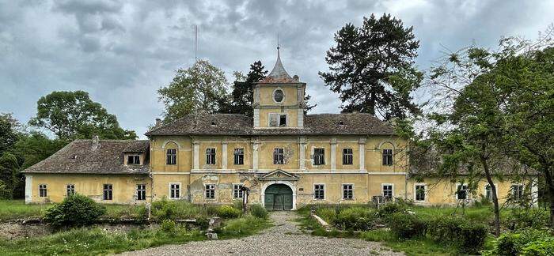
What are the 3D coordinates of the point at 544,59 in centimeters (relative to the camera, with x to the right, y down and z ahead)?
(603, -154, 1030)

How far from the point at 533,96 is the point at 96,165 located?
98.0 ft

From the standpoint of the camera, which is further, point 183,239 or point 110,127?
point 110,127

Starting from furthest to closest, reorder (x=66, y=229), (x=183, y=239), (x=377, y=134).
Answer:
(x=377, y=134) > (x=66, y=229) > (x=183, y=239)

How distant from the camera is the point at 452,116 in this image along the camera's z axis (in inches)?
464

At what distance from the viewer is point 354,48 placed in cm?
4338

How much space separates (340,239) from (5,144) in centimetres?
4388

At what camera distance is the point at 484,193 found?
106 ft

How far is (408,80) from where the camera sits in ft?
40.6

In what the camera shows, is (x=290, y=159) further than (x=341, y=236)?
Yes

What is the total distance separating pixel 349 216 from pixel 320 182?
552 inches

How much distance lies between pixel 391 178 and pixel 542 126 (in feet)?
75.8

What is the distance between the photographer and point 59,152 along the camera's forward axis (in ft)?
113

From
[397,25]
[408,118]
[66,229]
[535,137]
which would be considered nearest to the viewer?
[535,137]

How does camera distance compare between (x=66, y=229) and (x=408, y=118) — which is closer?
(x=408, y=118)

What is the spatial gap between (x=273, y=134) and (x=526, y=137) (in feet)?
75.2

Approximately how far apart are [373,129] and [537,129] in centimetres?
2279

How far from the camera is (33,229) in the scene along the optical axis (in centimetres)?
2011

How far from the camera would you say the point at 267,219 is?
23.5 m

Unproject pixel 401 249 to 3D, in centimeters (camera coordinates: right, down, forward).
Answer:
(372, 362, 1364)

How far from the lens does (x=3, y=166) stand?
40062mm

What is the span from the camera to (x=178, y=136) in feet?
107

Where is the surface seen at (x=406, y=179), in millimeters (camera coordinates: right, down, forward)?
(9057, 3628, 32031)
